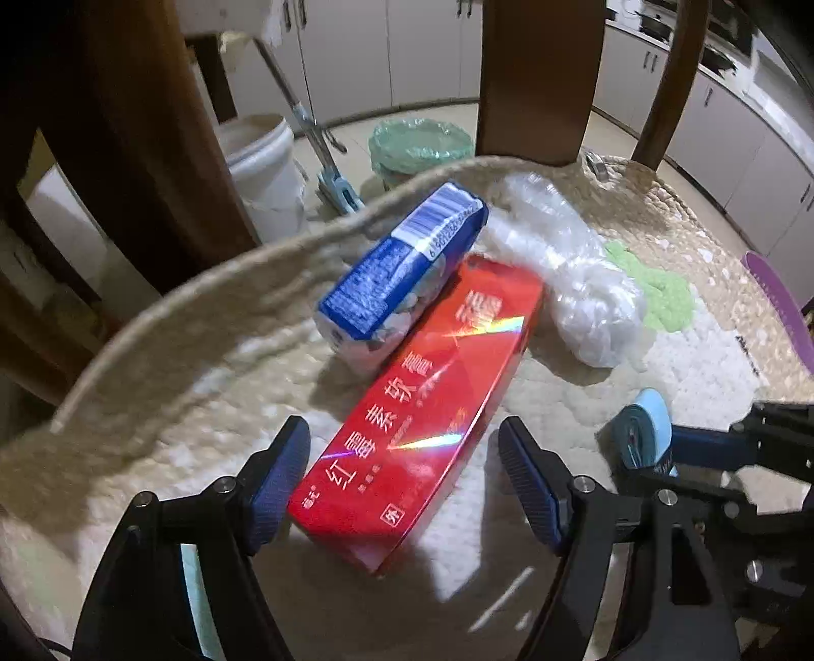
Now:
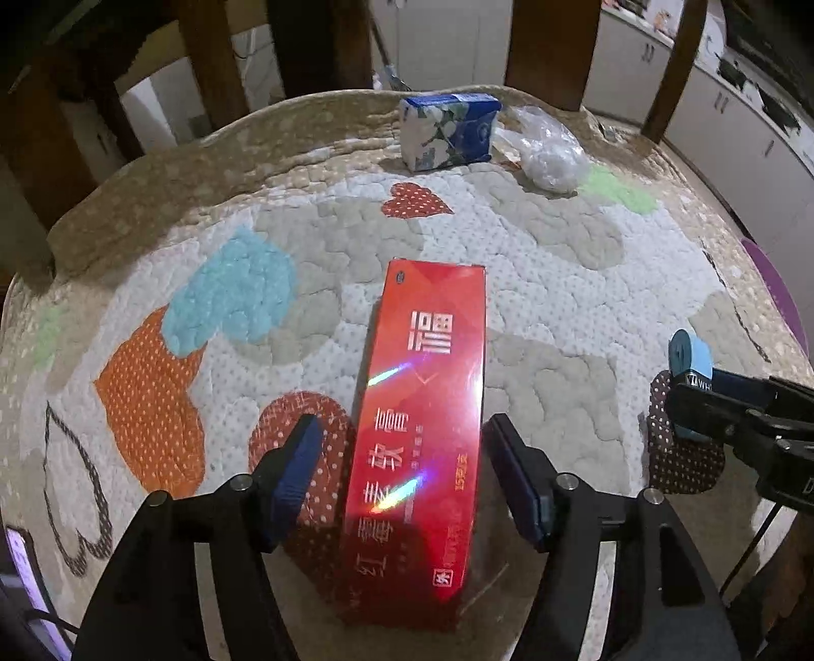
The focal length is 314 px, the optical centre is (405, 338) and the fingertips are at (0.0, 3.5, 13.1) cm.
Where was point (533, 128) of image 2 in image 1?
[532, 211]
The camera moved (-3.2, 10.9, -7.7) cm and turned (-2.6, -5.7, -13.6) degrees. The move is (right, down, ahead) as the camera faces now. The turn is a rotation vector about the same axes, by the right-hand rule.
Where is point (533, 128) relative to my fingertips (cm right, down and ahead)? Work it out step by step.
Same point in image 1: (532, 211)
Lens distortion: too large to triangulate
Depth ≈ 20.4 cm
Right of the camera ≈ 10.9 cm
Down from the camera ≈ -17.7 cm
From the fingertips = (right, down, depth) - fingertips = (10.9, -17.7, 20.4) - (0.0, 3.5, 13.1) = (10.9, -21.2, 7.3) cm
Between the fingers? no
